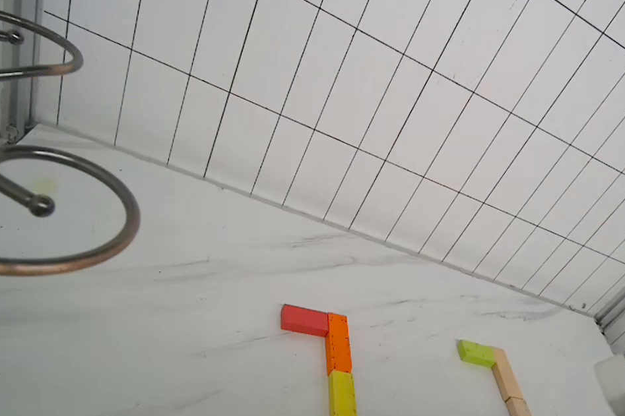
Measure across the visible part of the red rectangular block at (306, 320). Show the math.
Physical size ≈ 6.2 cm
Opposite edges: (280, 316), (328, 325)
Size in pixels = √((328 − 280)² + (325 − 316)²) = 49 px
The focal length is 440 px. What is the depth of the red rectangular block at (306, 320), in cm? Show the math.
Distance from the camera = focal length × physical size / size in pixels = 440 × 6.2 / 49 = 55.7 cm
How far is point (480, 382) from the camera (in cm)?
67.6
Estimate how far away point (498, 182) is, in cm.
80.1
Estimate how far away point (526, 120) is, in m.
0.737
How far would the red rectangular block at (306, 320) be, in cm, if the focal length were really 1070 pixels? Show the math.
Distance from the camera = focal length × physical size / size in pixels = 1070 × 6.2 / 49 = 135.4 cm
